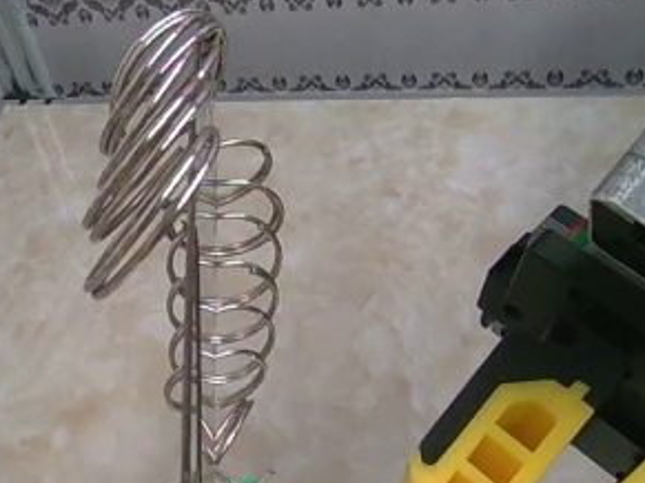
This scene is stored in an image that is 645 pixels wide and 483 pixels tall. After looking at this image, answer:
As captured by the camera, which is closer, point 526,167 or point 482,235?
point 482,235

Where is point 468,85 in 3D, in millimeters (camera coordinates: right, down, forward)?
(123, -133, 811)

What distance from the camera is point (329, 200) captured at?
657 mm

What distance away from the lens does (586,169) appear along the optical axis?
2.114 ft

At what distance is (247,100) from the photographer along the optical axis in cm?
79.9

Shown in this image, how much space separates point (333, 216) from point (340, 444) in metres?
0.199

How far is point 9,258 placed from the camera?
0.657 m

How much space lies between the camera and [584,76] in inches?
30.83

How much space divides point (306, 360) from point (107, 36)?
17.81 inches

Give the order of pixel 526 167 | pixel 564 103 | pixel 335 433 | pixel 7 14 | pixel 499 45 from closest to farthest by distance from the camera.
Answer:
pixel 335 433 → pixel 526 167 → pixel 564 103 → pixel 499 45 → pixel 7 14

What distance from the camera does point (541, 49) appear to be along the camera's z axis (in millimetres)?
775

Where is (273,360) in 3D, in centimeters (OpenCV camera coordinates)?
(-3.1, 7.5, 54.8)

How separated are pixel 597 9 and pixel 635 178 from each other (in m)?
0.626

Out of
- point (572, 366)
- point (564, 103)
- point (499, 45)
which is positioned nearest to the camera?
point (572, 366)

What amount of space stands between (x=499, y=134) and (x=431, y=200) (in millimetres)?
86

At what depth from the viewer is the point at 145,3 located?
816mm

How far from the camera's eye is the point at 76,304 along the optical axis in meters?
0.608

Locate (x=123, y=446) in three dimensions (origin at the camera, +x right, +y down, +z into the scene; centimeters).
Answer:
(-12.0, 12.4, 51.0)

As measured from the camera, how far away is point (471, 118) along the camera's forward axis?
705mm

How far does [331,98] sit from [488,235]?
0.828ft

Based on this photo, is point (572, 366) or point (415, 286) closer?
point (572, 366)

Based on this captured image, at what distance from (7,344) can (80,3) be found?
15.05 inches

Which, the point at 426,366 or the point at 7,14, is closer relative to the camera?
the point at 426,366
